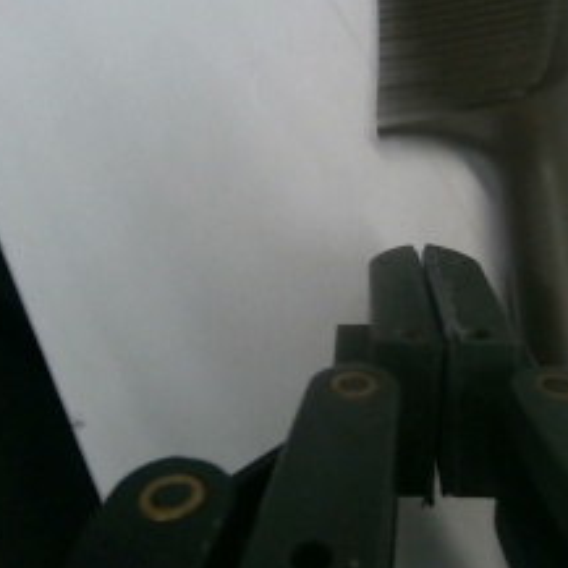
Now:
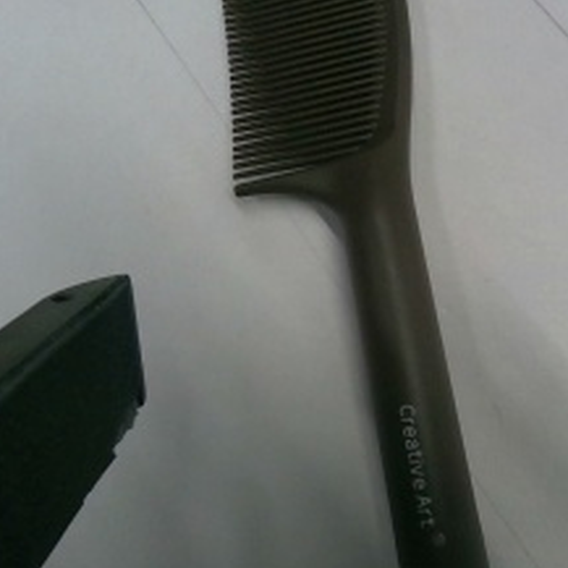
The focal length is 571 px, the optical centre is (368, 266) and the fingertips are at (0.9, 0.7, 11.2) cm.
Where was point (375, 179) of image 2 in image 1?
[542, 129]
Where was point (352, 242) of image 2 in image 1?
[509, 194]
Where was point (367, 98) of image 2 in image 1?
[536, 39]
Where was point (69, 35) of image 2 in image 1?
out of view
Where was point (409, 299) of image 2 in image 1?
out of view
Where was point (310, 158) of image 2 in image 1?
[466, 102]
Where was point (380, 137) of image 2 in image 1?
[550, 83]
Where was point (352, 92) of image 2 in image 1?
[517, 34]
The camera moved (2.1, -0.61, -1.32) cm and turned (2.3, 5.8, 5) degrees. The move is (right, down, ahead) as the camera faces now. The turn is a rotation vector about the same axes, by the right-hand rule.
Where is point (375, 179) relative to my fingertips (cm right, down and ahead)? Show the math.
Match in image 1: (542, 129)
Lens distortion: small
Corrected for the turn = (542, 129) rotated by (-2.3, -5.8, -5) degrees = (468, 144)
Shift in x = 468 - 375 = 93 px
Pixels from centre = 468 - 368 = 100 px
Depth = (focal length × move right - pixels from centre × move ahead) / shift = (571 × 2.1 - 100 × (-1.32)) / 93 = (1199.1 - (-132)) / 93 = 1331.1 / 93 = 14.3 cm
Right of the camera = (x - centre x) × depth / focal length = (375 - 368) × 14.3 / 571 = 0.2 cm
Down from the camera = (y - centre y) × depth / focal length = (179 - 266) × 14.3 / 571 = -2.2 cm
From the fingertips = (right, down, depth) - fingertips = (0.2, -2.2, 14.3) - (0.9, 0.7, 11.2) = (-0.7, -2.9, 3.1) cm
Is that point where the fingertips would close? no
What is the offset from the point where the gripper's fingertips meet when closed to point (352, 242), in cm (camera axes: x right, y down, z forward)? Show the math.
Match in image 1: (509, 194)
Lens distortion: small
Corrected for the turn = (509, 194) rotated by (-2.3, -5.8, -5) degrees = (443, 209)
Shift in x = 443 - 352 = 91 px
Pixels from centre = 443 - 368 = 75 px
Depth = (focal length × move right - pixels from centre × move ahead) / shift = (571 × 2.1 - 75 × (-1.32)) / 91 = (1199.1 - (-99)) / 91 = 1298.1 / 91 = 14.3 cm
Right of the camera = (x - centre x) × depth / focal length = (352 - 368) × 14.3 / 571 = -0.4 cm
Down from the camera = (y - centre y) × depth / focal length = (242 - 266) × 14.3 / 571 = -0.6 cm
From the fingertips = (right, down, depth) - fingertips = (-0.4, -0.6, 14.3) - (0.9, 0.7, 11.2) = (-1.3, -1.3, 3.1) cm
Is that point where the fingertips would close? no
